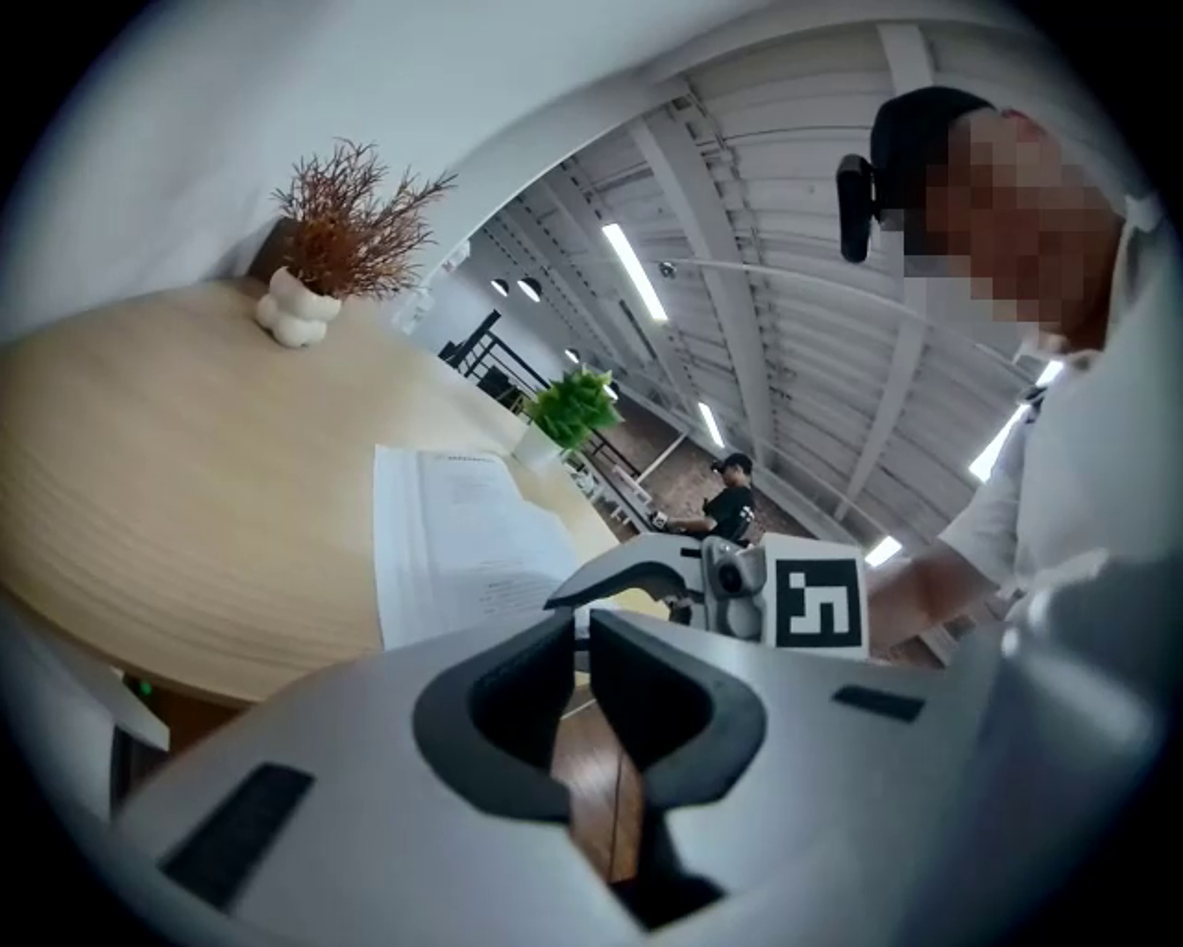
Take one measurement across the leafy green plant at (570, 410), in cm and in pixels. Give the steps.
Real size ≈ 16.8 cm
Endpoints: (542, 428), (606, 390)
Apparent size = sqrt((606 - 542)^2 + (428 - 390)^2) = 74 px
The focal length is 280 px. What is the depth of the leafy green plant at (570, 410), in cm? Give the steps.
Distance = focal length * real size / apparent size = 280 * 16.8 / 74 = 63.6 cm
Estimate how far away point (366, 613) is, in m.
0.144
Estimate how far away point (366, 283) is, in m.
0.272
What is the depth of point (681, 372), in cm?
430.1
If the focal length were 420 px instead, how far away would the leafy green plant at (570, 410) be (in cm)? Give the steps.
Distance = focal length * real size / apparent size = 420 * 16.8 / 74 = 95.4 cm
